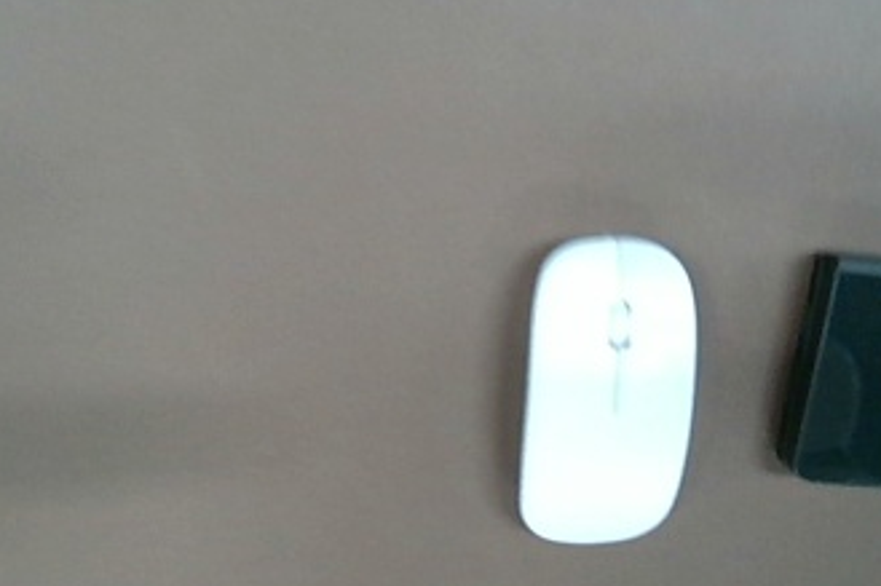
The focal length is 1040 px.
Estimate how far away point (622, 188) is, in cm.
35.1
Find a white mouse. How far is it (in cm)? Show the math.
Location: (614, 343)
Edges: (599, 542), (622, 238)
Size in the image = √((622 − 599)² + (542 − 238)²) = 305 px
Physical size ≈ 10.7 cm
Depth = focal length × physical size ÷ size in the image = 1040 × 10.7 ÷ 305 = 36.5 cm
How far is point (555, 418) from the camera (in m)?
0.343
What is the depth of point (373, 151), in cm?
33.8
